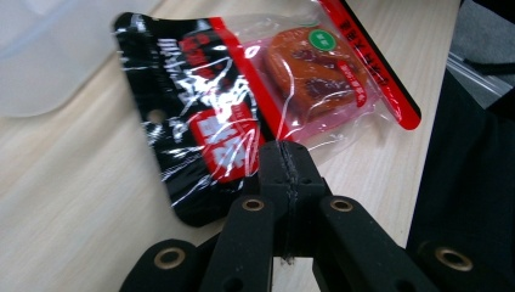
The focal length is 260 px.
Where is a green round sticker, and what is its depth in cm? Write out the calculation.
Location: (322, 40)
Opposite edges: (310, 32), (333, 47)
Size in pixels = √((333 − 310)² + (47 − 32)²) = 27 px
Actual size ≈ 1.6 cm
Distance from the camera = focal length × actual size / size in pixels = 260 × 1.6 / 27 = 15.4 cm
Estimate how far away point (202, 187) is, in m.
0.125
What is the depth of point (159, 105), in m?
0.136
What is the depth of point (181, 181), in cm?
12.5
